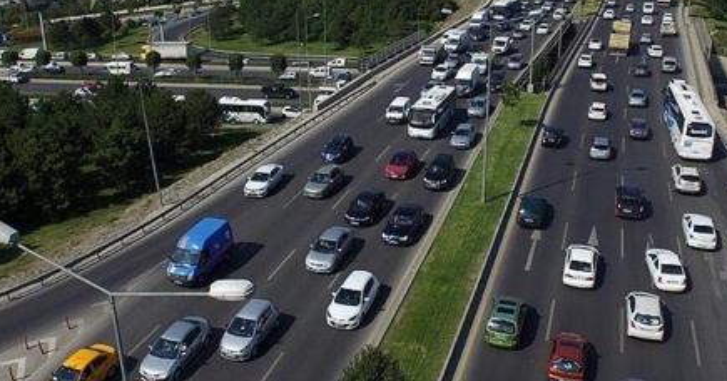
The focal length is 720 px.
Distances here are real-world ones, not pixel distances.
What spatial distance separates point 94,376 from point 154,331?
16.7ft

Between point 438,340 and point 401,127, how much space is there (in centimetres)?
3578

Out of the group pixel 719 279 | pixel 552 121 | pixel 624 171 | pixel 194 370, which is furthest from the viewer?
pixel 552 121

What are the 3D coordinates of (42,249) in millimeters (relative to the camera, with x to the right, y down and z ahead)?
(-21046, 3901, 47490)

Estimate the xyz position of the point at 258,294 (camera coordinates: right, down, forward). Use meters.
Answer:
(-5.63, 5.60, 38.52)

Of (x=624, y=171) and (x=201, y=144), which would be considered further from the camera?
(x=201, y=144)

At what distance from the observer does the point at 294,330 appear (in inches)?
1380

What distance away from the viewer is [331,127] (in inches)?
2669

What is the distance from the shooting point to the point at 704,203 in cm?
4973

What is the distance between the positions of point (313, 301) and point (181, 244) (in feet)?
26.4

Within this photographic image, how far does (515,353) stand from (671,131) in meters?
39.4

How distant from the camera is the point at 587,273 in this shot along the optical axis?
37.9 meters

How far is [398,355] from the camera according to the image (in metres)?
32.3

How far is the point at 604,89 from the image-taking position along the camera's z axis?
78544 millimetres

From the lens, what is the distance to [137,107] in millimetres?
61843

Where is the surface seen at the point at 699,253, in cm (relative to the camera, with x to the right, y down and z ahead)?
(1994, 372, 4237)

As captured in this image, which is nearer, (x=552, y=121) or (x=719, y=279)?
(x=719, y=279)

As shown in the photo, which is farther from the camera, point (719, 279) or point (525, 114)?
point (525, 114)

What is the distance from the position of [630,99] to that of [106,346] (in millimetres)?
58416

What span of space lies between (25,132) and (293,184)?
796 inches

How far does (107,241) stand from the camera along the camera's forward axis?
1763 inches

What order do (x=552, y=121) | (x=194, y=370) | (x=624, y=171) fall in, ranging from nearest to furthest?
(x=194, y=370) < (x=624, y=171) < (x=552, y=121)

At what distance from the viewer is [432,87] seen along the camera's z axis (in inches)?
2837
